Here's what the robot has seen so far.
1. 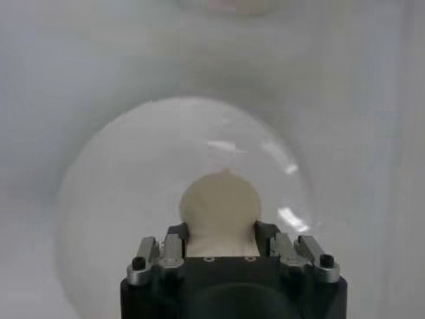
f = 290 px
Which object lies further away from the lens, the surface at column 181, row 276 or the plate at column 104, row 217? Of the surface at column 181, row 276 and the plate at column 104, row 217, the one with the larger depth is the plate at column 104, row 217.
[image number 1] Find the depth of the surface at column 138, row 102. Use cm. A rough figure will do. The distance from the camera to the surface at column 138, row 102 is 35 cm.
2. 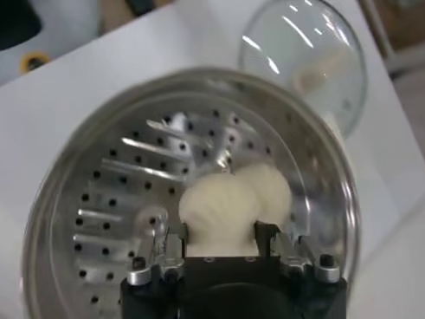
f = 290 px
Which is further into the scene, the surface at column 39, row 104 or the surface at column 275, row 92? As for the surface at column 39, row 104 and the surface at column 275, row 92, the farther away is the surface at column 39, row 104.
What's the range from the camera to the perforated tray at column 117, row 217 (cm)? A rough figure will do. Relative to the camera, the perforated tray at column 117, row 217 sits at a depth of 27 cm.
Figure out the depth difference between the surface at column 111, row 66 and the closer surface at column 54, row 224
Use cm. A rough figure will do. The distance from the camera to the surface at column 111, row 66 exceeds that to the surface at column 54, row 224 by 17 cm.
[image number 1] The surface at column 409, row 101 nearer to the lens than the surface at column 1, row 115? No
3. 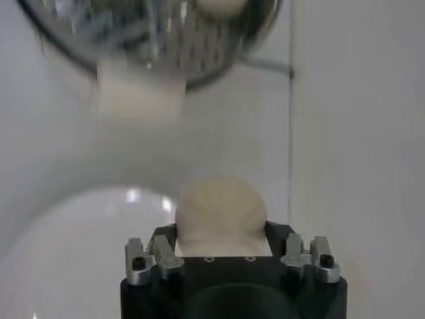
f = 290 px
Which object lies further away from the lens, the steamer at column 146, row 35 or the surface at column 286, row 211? Depth comparison of the steamer at column 146, row 35 and the surface at column 286, row 211: the farther is the surface at column 286, row 211.
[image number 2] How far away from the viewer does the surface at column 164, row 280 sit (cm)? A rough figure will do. The surface at column 164, row 280 sits 14 cm from the camera.
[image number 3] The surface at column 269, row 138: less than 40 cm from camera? No
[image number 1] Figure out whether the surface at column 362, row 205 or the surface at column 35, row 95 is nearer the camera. The nearer to the camera, of the surface at column 35, row 95 and the surface at column 362, row 205, is the surface at column 35, row 95.
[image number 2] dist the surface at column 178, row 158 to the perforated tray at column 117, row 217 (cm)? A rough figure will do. Taking depth into account, the surface at column 178, row 158 and the perforated tray at column 117, row 217 are 8 cm apart.
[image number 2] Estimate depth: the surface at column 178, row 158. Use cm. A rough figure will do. In camera coordinates, the surface at column 178, row 158 has a depth of 29 cm.
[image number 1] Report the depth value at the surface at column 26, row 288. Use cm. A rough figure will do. Relative to the camera, the surface at column 26, row 288 sits at a depth of 31 cm.
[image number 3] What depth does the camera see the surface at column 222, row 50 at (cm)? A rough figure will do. The surface at column 222, row 50 has a depth from the camera of 36 cm.
